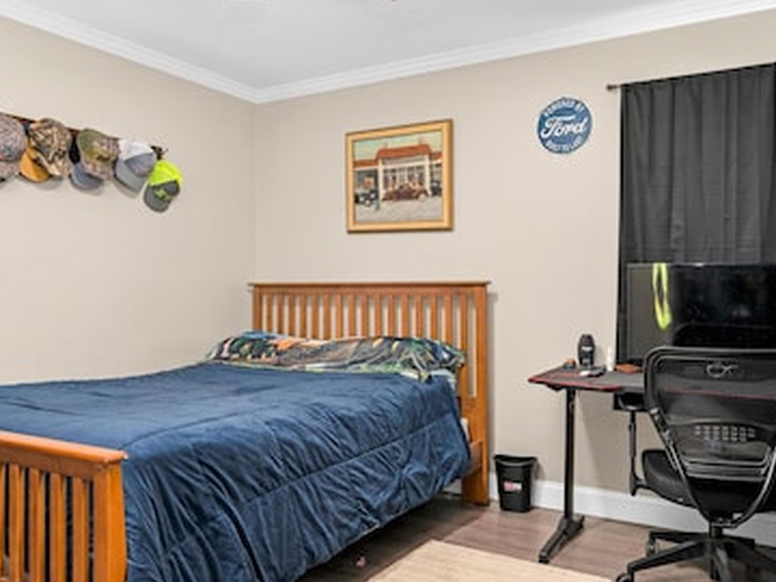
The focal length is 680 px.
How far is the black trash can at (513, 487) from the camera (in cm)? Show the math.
Edge pixels: (515, 455), (515, 513)
True span ≈ 30.3 cm
Apparent span = 513 - 455 = 58 px
Distance from the camera = focal length · true span / apparent span = 680 · 30.3 / 58 = 355.2 cm
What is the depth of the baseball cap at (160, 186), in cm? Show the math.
Edge pixels: (174, 164), (151, 210)
True span ≈ 30.2 cm
Apparent span = √((174 - 151)² + (210 - 164)²) = 51 px
Distance from the camera = focal length · true span / apparent span = 680 · 30.2 / 51 = 402.7 cm
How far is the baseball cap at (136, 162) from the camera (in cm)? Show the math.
Edge pixels: (136, 140), (136, 192)
True span ≈ 28.6 cm
Apparent span = 192 - 140 = 52 px
Distance from the camera = focal length · true span / apparent span = 680 · 28.6 / 52 = 374.0 cm
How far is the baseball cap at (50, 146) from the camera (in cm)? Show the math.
Edge pixels: (46, 118), (46, 181)
True span ≈ 31.2 cm
Apparent span = 181 - 118 = 63 px
Distance from the camera = focal length · true span / apparent span = 680 · 31.2 / 63 = 336.8 cm
